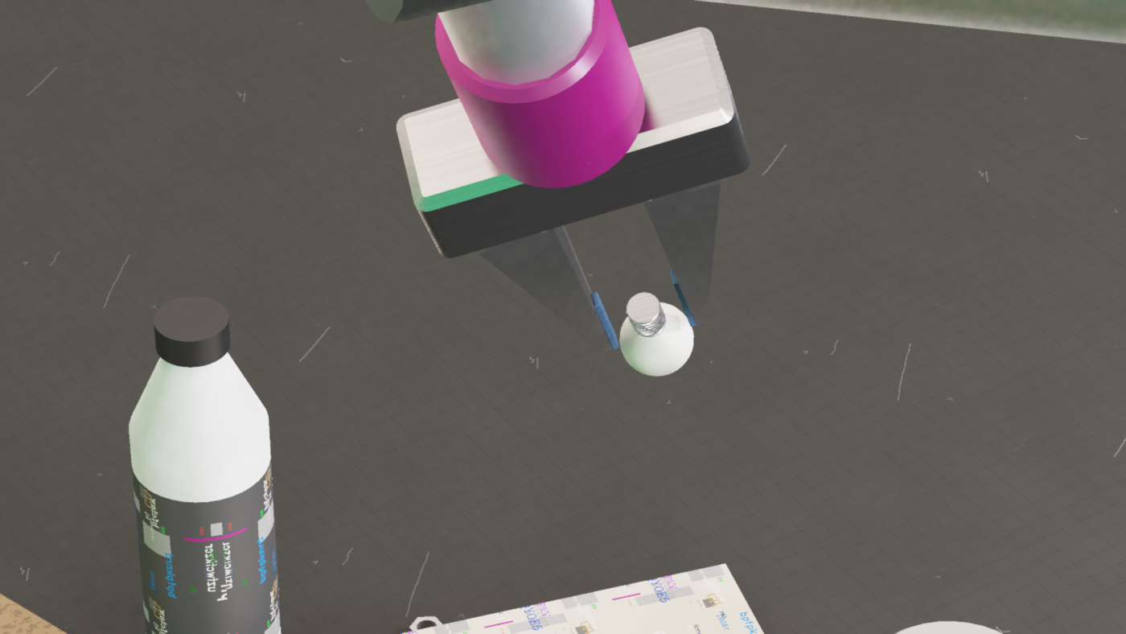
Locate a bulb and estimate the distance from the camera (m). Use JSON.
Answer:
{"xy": [655, 336], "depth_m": 1.378}

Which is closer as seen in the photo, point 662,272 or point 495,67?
point 495,67

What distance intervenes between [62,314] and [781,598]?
0.388m

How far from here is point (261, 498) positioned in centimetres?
167.0

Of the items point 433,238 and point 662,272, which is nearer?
point 433,238

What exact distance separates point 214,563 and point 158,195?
1.230 feet

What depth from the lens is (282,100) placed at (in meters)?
2.072

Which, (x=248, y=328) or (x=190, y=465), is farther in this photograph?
(x=248, y=328)

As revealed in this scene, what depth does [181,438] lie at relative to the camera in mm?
1639

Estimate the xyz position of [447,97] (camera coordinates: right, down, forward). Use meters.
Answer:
(-0.059, -0.111, 2.074)

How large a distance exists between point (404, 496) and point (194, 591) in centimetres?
16.4

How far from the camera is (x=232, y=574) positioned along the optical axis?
1.679 meters

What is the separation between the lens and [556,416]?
186.6 cm

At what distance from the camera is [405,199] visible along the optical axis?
6.572 feet

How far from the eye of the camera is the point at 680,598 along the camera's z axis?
5.667 feet

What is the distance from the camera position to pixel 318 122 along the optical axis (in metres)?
2.056

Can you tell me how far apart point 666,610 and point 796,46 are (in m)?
0.477

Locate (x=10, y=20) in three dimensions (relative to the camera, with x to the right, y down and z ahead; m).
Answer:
(-0.288, -0.155, 2.132)
